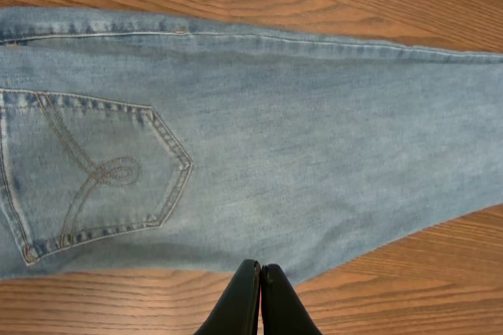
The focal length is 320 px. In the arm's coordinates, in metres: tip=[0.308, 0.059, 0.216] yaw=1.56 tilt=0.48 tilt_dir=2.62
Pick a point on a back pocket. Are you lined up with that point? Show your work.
Back pocket: pixel (83, 171)
Spot straight below the gripper: (204, 186)
Error right in the image ~ -0.107 m
Error up in the image ~ 0.016 m
Image right, in the arm's axes = (cos(yaw), sin(yaw)) = (cos(1.56), sin(1.56)) = (0.011, 1.000)
Image up, in the arm's axes = (-sin(yaw), cos(yaw)) = (-1.000, 0.011)
Move = error right * image right + error up * image up = -0.107 * (0.011, 1.000) + 0.016 * (-1.000, 0.011) = (-0.017, -0.107) m
Target = tip + move = (0.308, 0.059) + (-0.017, -0.107) = (0.291, -0.048) m
Length of the move = sqrt((-0.017)**2 + (-0.107)**2) = 0.108 m
Lined up (within 0.02 m)? 0.108 >= 0.02, so no
